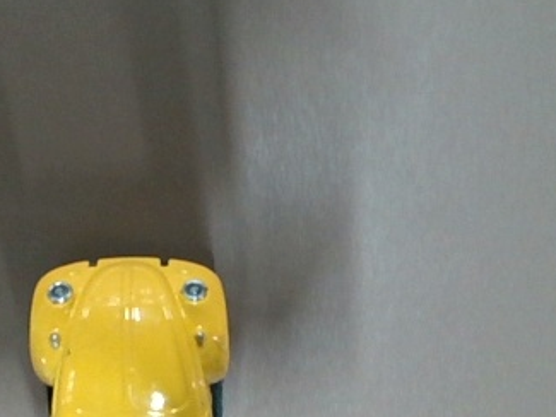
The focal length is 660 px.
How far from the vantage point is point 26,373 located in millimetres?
166

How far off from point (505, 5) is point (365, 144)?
0.137ft

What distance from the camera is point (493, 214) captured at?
0.169m

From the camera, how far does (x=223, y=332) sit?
0.152 metres

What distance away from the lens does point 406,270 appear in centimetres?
17.0

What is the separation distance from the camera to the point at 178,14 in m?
0.146

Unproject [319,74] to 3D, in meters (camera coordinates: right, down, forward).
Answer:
(0.009, -0.030, 0.154)

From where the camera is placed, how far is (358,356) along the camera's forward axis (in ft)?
0.577

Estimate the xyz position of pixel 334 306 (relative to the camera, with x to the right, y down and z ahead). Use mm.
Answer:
(14, 25, 171)

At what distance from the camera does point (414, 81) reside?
157mm

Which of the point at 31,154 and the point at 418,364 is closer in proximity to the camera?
the point at 31,154

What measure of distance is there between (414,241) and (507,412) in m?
0.057

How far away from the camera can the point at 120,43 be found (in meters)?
0.146

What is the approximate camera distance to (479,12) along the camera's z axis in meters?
0.155

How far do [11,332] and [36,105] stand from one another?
60mm

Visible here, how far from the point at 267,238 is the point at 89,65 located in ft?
0.193

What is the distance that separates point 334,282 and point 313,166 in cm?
3.0

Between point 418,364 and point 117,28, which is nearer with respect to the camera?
point 117,28

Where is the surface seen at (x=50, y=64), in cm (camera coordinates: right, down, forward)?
(-5.2, -3.3, 14.5)

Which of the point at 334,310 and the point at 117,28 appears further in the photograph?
the point at 334,310

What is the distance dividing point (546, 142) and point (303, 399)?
0.087m
